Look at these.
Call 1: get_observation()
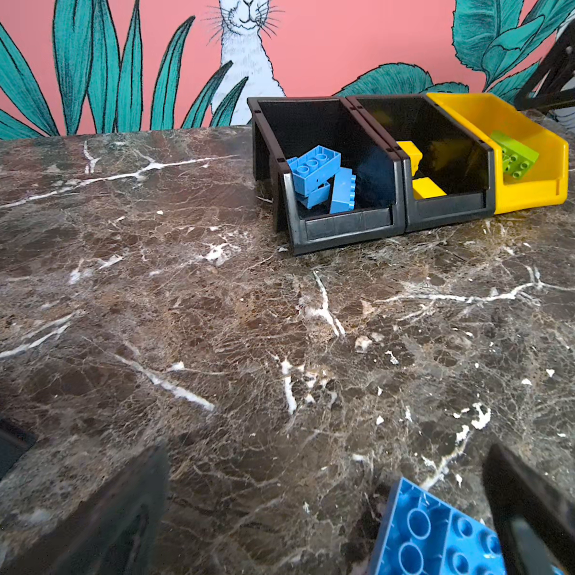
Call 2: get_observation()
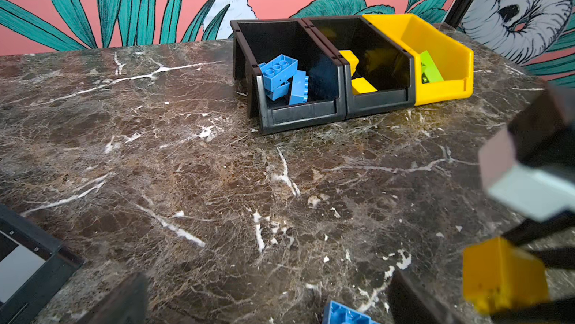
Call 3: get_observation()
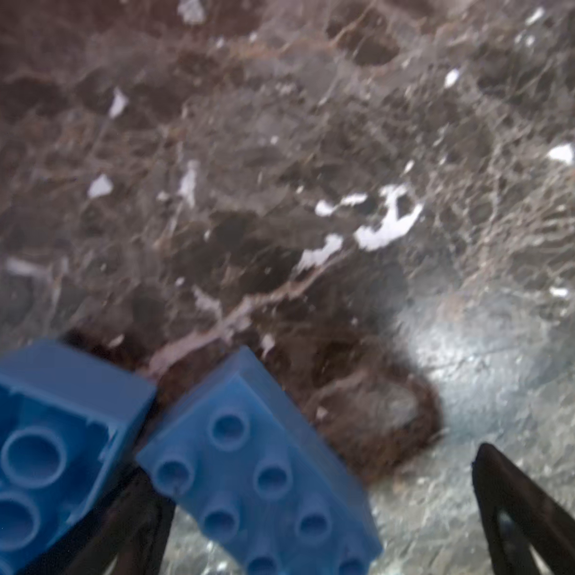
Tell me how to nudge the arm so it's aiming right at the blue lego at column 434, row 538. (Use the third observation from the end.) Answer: It needs 62 millimetres right and 110 millimetres down.
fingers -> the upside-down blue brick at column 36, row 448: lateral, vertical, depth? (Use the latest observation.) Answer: Roughly 65 millimetres left, 22 millimetres up and 11 millimetres back.
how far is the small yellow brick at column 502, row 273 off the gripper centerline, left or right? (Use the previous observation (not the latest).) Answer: 156 millimetres right.
